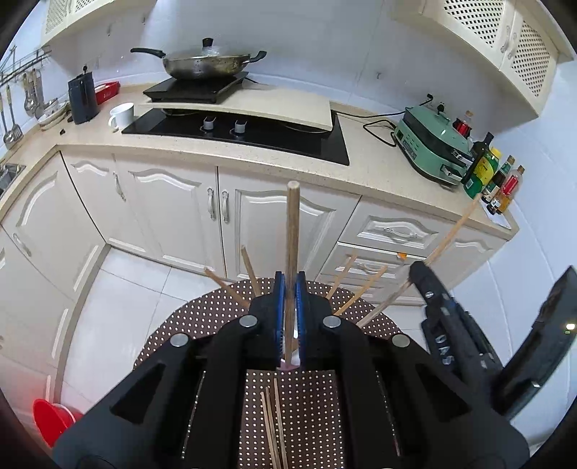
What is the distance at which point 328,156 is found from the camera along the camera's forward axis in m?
0.596

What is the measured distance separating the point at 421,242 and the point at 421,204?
8.14 inches

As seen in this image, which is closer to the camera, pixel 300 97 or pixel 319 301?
pixel 319 301

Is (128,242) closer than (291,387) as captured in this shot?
No

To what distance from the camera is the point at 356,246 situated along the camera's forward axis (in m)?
0.747

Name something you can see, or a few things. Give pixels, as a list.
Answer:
- thick round wooden chopstick (292, 231)

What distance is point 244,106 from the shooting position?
572 millimetres

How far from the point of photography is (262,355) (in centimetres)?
6.5

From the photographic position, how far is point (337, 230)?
2.286 feet

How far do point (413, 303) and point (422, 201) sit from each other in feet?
2.814

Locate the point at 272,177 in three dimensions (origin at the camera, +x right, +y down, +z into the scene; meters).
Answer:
(-0.045, -0.118, 0.566)

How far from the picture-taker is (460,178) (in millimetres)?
571

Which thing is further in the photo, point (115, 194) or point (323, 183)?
point (115, 194)

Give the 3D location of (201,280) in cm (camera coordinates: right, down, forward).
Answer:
(-46.4, 29.9, 107.9)

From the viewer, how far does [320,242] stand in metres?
0.748

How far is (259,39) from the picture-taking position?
700 mm

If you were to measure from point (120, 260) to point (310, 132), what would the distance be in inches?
48.38

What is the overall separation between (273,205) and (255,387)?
1.560 feet
